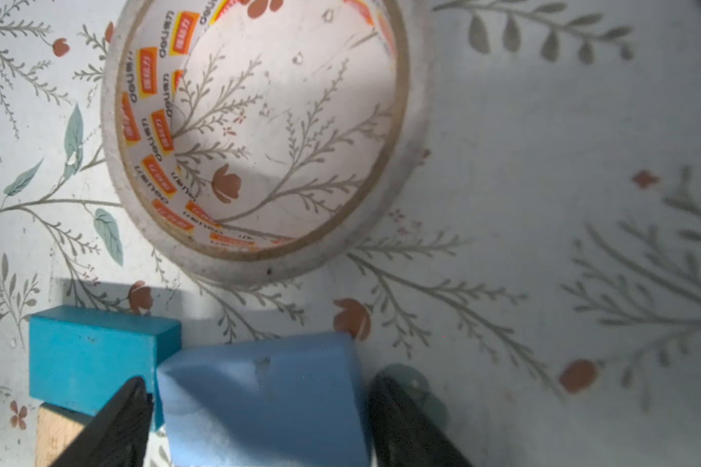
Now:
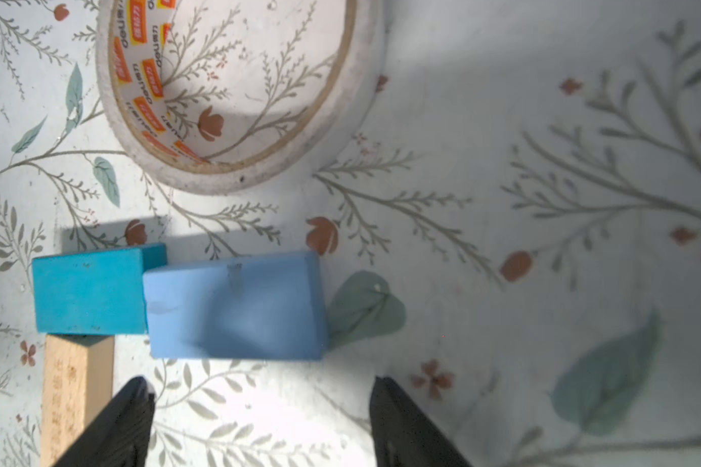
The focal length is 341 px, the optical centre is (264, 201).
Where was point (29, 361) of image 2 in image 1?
[19, 424]
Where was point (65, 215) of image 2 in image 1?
[62, 268]
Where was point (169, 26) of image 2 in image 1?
[181, 73]
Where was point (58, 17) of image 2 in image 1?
[57, 52]
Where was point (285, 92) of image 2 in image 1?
[311, 156]
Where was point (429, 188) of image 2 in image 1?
[476, 279]
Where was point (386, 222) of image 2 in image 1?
[425, 311]
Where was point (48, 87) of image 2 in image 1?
[45, 128]
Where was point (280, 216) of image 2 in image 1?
[304, 294]
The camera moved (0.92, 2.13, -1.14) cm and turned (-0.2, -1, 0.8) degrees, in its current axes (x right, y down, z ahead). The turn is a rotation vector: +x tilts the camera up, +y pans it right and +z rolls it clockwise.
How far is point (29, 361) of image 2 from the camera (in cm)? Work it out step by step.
Same point in image 1: (19, 424)
Lens distortion: small, but non-square pixels can throw off triangulation
Estimated depth ≈ 16.8 cm
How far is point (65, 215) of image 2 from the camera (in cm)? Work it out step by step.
Same point in image 1: (62, 268)
Lens distortion: small
Corrected for the turn = (62, 268) rotated by (0.2, 1, -0.8) degrees = (71, 269)
Disparity in y = 269 - 215 = 54 px
Pixels from centre = 269 - 201 = 68 px
Depth = (focal length · move down - pixels from centre · move ahead) / disparity = (341 · 2.13 - 68 · (-1.14)) / 54 = (726.33 - (-77.52)) / 54 = 803.85 / 54 = 14.9 cm
